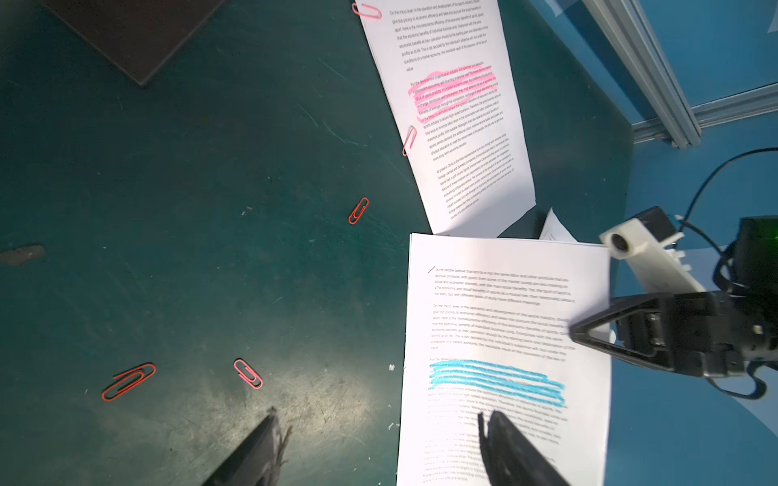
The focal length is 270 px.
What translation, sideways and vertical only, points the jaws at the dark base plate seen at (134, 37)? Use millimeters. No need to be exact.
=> 144 mm to the left and 127 mm up.
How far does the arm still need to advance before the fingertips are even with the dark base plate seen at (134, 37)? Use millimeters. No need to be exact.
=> Approximately 135 mm.
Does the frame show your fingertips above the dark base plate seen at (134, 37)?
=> No.
